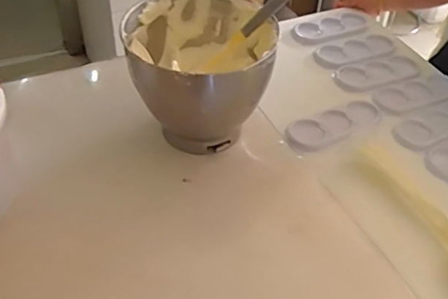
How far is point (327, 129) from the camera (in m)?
0.99
